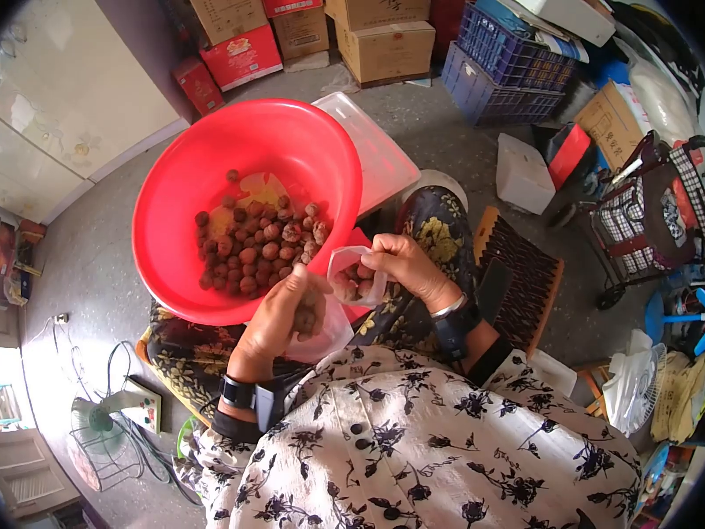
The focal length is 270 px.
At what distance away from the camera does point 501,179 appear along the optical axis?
35.70 inches

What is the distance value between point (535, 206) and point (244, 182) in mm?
959

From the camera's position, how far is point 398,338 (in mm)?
420

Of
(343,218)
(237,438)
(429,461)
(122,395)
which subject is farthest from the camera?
(122,395)

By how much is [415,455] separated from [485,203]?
908 mm

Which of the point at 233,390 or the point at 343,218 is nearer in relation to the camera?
the point at 233,390

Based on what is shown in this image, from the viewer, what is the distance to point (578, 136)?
31.18 inches

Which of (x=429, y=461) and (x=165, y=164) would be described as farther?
(x=165, y=164)

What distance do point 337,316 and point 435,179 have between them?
561 mm

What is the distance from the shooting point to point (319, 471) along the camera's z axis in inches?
7.43

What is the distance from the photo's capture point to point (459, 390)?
9.82 inches

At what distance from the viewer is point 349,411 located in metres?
0.262

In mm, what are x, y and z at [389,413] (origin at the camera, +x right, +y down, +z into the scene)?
(38, 150, 244)

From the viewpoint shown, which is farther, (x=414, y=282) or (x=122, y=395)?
(x=122, y=395)

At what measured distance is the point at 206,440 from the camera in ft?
0.877

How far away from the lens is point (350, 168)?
44.6cm

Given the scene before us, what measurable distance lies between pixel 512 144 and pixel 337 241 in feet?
3.226

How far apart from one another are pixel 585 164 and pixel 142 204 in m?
1.656

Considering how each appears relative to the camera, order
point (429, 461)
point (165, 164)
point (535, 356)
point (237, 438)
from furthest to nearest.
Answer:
point (535, 356)
point (165, 164)
point (237, 438)
point (429, 461)

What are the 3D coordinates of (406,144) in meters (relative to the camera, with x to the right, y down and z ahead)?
(0.217, -0.477, 0.994)

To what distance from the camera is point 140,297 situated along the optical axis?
95.3 centimetres

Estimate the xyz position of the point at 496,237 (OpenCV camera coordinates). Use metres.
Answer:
(0.352, -0.066, 0.598)

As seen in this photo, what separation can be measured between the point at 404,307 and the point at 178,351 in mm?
405
